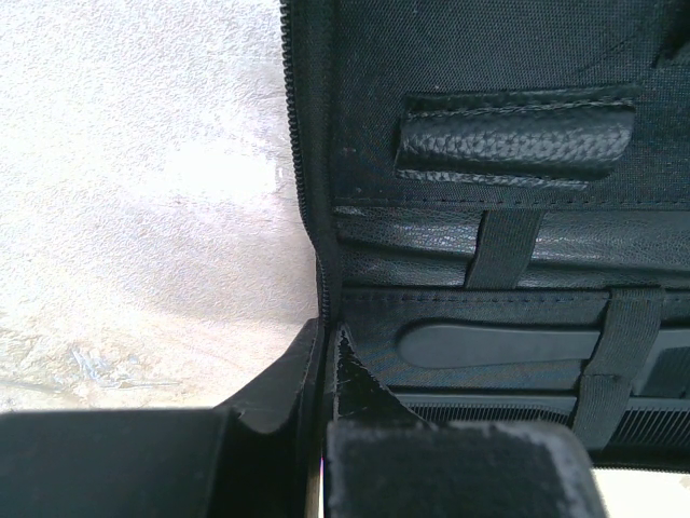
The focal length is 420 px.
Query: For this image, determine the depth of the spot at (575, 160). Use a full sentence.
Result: The distance from the camera to the spot at (575, 160) is 10.6 centimetres.
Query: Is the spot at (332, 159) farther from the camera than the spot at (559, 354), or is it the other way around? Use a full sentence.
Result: As for the spot at (332, 159) and the spot at (559, 354), the farther away is the spot at (559, 354).
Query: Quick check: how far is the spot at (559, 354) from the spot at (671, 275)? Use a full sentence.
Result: The real-world distance between the spot at (559, 354) and the spot at (671, 275) is approximately 4.5 centimetres.
